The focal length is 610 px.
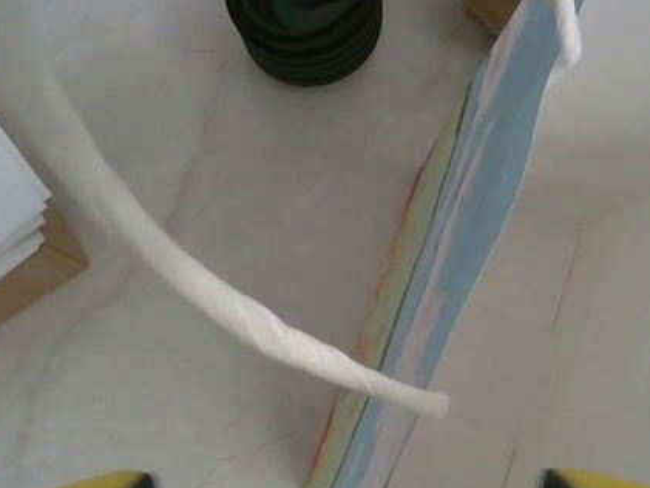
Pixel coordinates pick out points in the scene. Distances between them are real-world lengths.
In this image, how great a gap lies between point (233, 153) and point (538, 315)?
212 mm

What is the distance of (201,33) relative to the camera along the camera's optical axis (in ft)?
1.33

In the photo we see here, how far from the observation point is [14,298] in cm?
34.4

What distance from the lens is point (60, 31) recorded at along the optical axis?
407 mm

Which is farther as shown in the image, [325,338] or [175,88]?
[175,88]

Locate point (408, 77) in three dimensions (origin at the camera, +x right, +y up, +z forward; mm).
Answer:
(55, 108, 401)

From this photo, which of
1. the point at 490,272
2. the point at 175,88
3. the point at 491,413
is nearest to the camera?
the point at 491,413

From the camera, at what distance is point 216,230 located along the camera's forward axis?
0.38m

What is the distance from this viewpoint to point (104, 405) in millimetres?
354

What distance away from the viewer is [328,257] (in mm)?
374

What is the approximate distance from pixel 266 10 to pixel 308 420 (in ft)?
0.79

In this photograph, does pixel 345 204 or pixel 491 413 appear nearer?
pixel 491 413

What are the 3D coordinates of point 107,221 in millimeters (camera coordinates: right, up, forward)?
(-133, 13, 375)

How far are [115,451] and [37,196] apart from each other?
150mm

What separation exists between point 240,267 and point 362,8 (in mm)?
164

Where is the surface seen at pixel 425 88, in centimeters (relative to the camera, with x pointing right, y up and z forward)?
(6.6, 10.1, 39.9)

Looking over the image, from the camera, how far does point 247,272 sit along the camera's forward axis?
37.2cm

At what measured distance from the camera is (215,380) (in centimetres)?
35.7

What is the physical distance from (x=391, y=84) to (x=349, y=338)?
16.8cm

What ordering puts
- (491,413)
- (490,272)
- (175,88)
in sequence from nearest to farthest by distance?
1. (491,413)
2. (490,272)
3. (175,88)

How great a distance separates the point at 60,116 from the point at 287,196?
154mm

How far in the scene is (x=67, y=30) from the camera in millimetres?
407
